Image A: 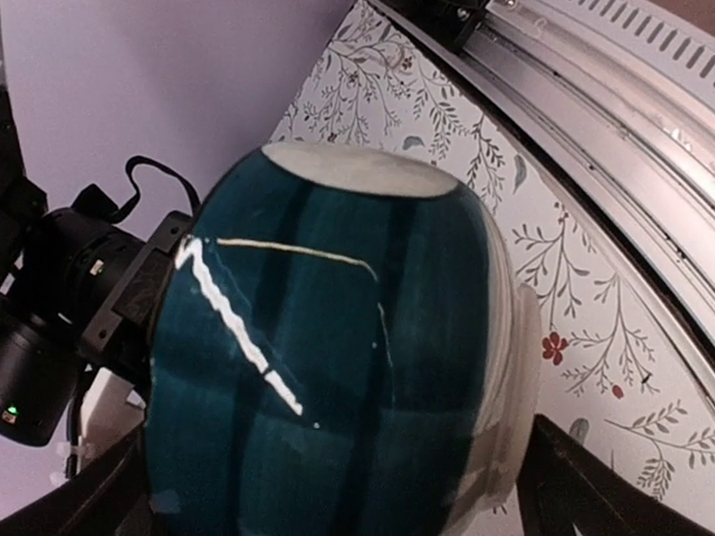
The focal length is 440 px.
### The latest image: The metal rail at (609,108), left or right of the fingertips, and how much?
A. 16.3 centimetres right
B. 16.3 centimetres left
A

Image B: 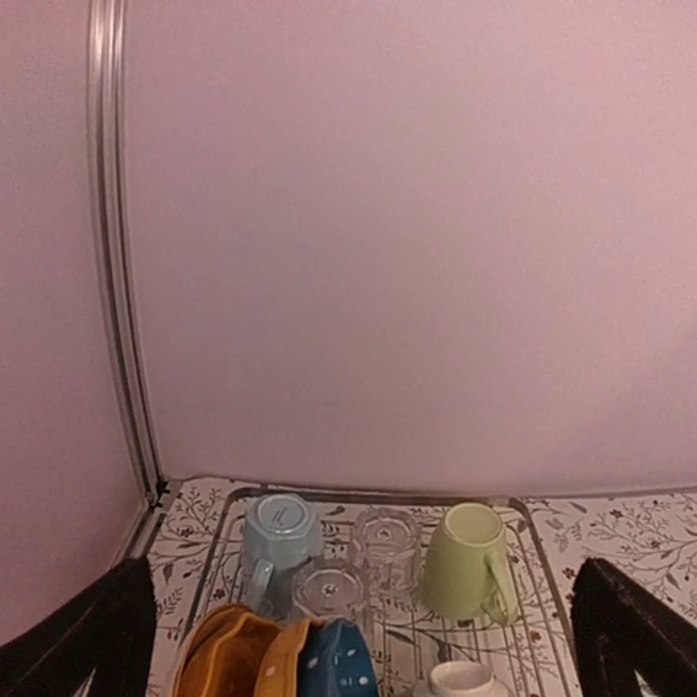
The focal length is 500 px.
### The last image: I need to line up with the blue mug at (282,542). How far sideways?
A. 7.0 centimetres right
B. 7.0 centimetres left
B

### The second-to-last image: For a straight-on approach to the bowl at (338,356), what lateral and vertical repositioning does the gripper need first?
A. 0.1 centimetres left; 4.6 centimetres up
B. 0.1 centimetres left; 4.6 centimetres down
A

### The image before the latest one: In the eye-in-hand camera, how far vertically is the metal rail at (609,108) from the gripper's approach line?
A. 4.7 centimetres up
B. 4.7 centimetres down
A

